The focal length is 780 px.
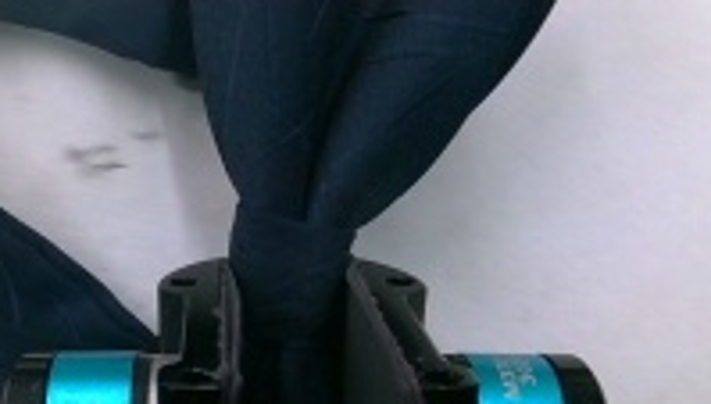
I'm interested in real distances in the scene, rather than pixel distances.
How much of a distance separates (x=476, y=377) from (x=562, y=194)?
0.182 ft

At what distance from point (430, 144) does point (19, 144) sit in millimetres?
71

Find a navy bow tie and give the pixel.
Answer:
[348,58]

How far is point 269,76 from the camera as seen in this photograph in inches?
3.43

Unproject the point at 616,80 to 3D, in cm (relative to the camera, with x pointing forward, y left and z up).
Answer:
(13.5, -4.0, 1.9)

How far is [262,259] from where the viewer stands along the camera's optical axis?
0.302 feet

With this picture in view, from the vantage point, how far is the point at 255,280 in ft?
0.30

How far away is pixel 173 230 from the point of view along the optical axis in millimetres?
123

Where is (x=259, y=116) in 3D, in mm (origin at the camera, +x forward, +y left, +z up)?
(88, 11, 10)

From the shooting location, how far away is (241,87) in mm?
88

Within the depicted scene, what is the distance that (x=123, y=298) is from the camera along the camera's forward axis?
0.364ft

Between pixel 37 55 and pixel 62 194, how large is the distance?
2.5 centimetres

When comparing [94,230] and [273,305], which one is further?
[94,230]

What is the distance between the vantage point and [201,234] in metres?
0.12

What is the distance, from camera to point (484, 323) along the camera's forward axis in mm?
123

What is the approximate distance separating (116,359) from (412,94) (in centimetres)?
4.3

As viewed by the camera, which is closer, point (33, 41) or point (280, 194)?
point (280, 194)
